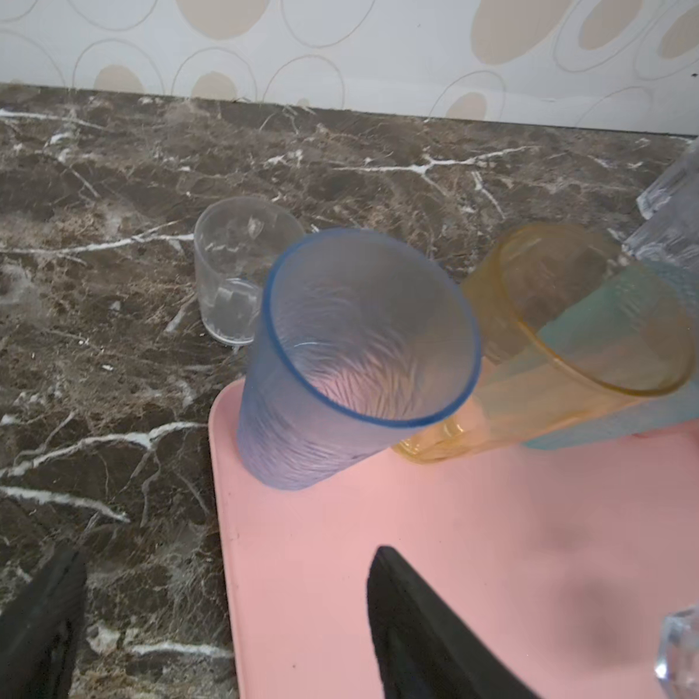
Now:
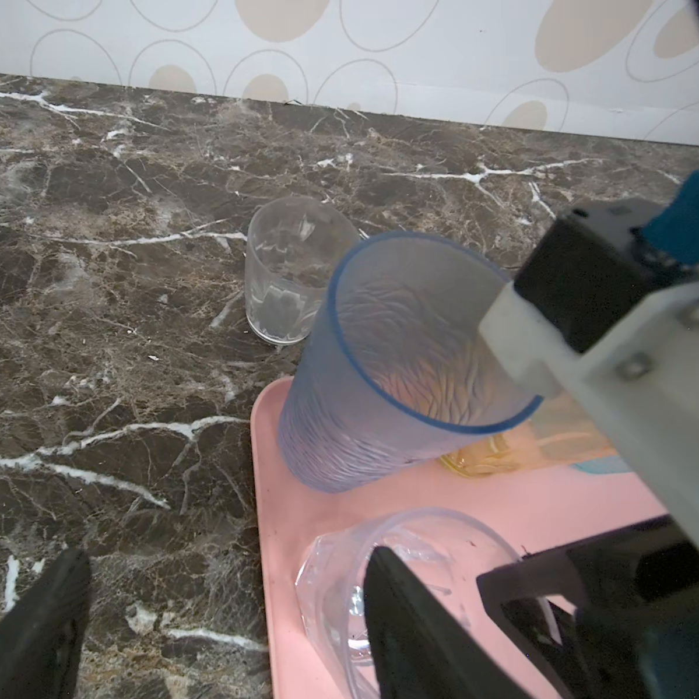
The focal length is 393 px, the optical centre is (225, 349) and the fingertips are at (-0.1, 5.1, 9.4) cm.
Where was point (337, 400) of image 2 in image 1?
[281, 403]
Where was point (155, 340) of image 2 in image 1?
[109, 349]
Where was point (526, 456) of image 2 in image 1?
[476, 438]
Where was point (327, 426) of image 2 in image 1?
[276, 428]
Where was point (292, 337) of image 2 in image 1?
[247, 338]
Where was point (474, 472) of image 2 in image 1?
[429, 458]
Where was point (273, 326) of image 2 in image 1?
[228, 327]
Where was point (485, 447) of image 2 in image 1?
[438, 432]
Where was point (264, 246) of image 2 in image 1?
[214, 246]
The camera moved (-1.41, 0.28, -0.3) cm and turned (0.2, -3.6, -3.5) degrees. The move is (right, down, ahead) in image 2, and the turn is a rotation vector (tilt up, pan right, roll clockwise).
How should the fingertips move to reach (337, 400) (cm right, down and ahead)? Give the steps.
In image 1: (281, 403)
Lens distortion: small
Corrected for the turn = (281, 403) rotated by (-0.2, 3.6, 3.5) degrees = (303, 409)
Parallax in x = 303 - 337 = -34 px
Pixels from centre = 303 - 225 = 78 px
Depth = (focal length * move right - pixels from centre * move ahead) / parallax = (393 * (-1.41) - 78 * (-0.3)) / (-34) = (-554.13 - (-23.4)) / (-34) = -530.73 / (-34) = 15.6 cm
Right of the camera = (x - centre x) * depth / focal length = (337 - 225) * 15.6 / 393 = 4.4 cm
Down from the camera = (y - centre y) * depth / focal length = (400 - 349) * 15.6 / 393 = 2.0 cm
Offset = (right, down, depth) - fingertips = (4.4, 2.0, 15.6) - (-0.1, 5.1, 9.4) = (4.5, -3.1, 6.2) cm
Between the fingers? no
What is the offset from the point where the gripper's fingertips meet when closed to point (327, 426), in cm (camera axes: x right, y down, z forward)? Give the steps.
In image 1: (276, 428)
Lens distortion: small
Corrected for the turn = (276, 428) rotated by (-0.2, 3.6, 3.5) degrees = (296, 434)
Parallax in x = 296 - 327 = -31 px
Pixels from centre = 296 - 225 = 71 px
Depth = (focal length * move right - pixels from centre * move ahead) / parallax = (393 * (-1.41) - 71 * (-0.3)) / (-31) = (-554.13 - (-21.3)) / (-31) = -532.83 / (-31) = 17.2 cm
Right of the camera ~ 4.5 cm
Down from the camera ~ 3.1 cm
Offset = (right, down, depth) - fingertips = (4.5, 3.1, 17.2) - (-0.1, 5.1, 9.4) = (4.6, -2.0, 7.8) cm
Between the fingers? no
